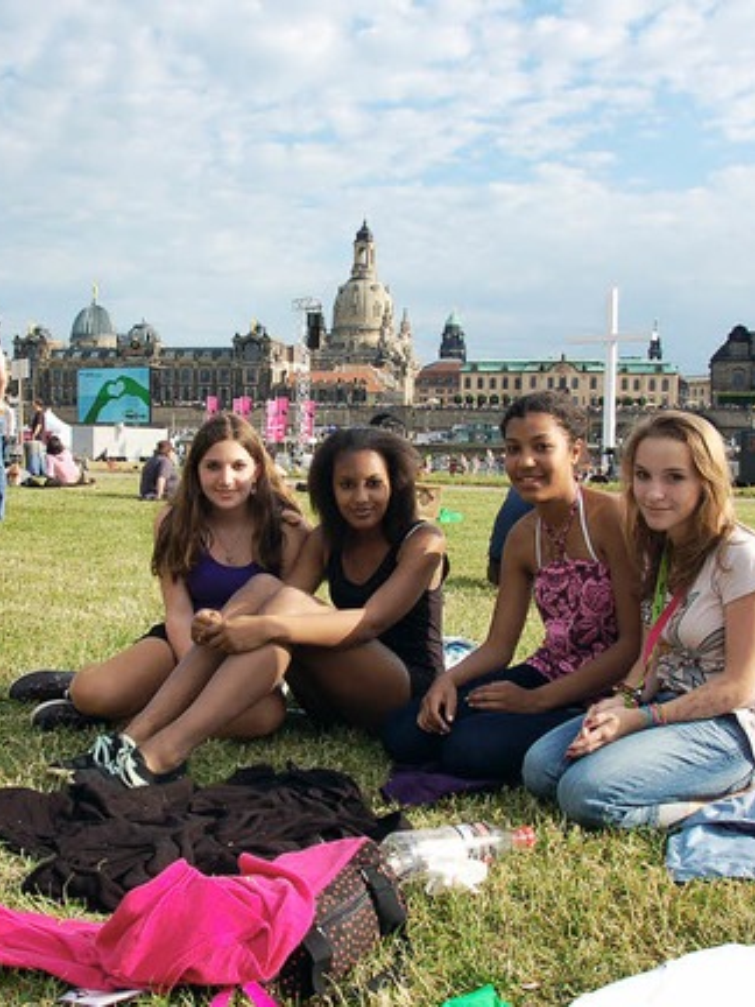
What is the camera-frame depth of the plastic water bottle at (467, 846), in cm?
259.6
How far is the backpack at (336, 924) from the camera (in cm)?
209.4
